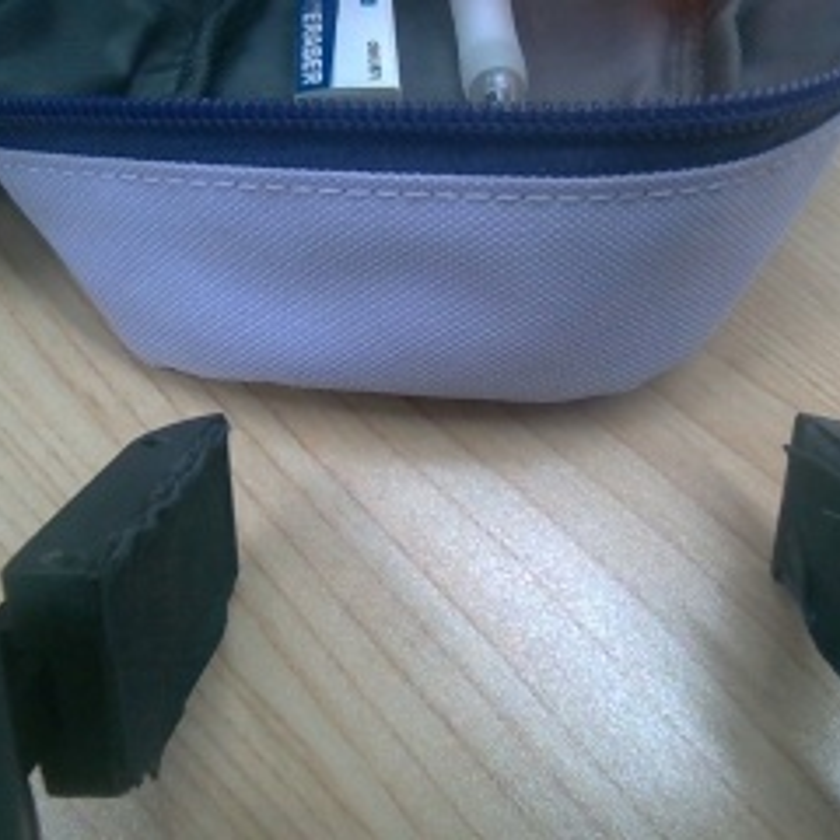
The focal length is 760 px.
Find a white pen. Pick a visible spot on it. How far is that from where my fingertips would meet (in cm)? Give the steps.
Where the fingertips would meet: pixel (499, 463), depth ≈ 11.2 cm
White pen: pixel (488, 54), depth ≈ 13.1 cm
Ahead = object depth - fingertip depth = 13.1 - 11.2 = 1.9 cm
Right of the fingertips ≈ 0.0 cm
Down from the fingertips ≈ -7.0 cm
Straight-line distance = √(ahead² + right² + down²) = √(1.9² + 0.0² + (-7.0)²) = 7.3 cm
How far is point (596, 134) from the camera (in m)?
0.082
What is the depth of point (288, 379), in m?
0.109
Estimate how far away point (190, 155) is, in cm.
9.2
